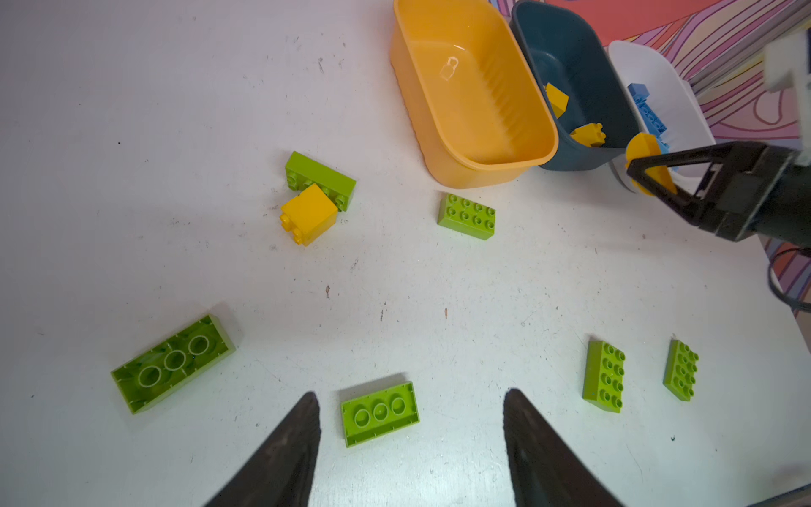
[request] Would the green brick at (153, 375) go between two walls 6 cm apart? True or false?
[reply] true
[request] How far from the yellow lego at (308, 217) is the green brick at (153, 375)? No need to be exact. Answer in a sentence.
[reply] The distance separating the green brick at (153, 375) and the yellow lego at (308, 217) is roughly 15 cm.
